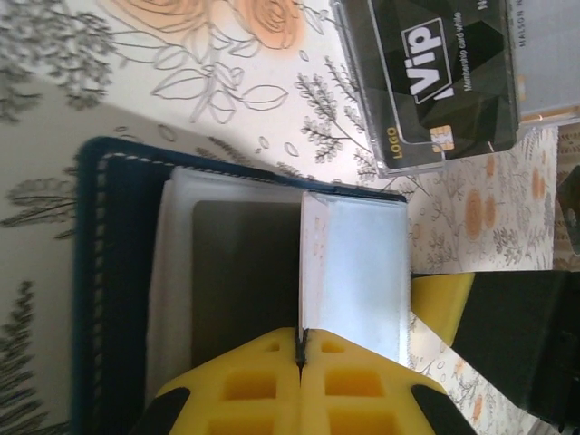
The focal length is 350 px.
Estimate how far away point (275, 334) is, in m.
0.09
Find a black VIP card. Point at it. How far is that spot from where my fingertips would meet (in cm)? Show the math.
Where the fingertips would meet: pixel (299, 347), depth ≈ 9.4 cm
Black VIP card: pixel (430, 59), depth ≈ 14.2 cm
Ahead = object depth − fingertip depth = 14.2 − 9.4 = 4.8 cm
Right of the fingertips ≈ 5.4 cm
Down from the fingertips ≈ -9.9 cm
Straight-line distance = √(ahead² + right² + down²) = √(4.8² + 5.4² + (-9.9)²) = 12.3 cm
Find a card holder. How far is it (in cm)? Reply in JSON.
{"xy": [123, 174], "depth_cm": 8.7}
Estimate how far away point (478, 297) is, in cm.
15.6
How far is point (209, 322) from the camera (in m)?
0.10
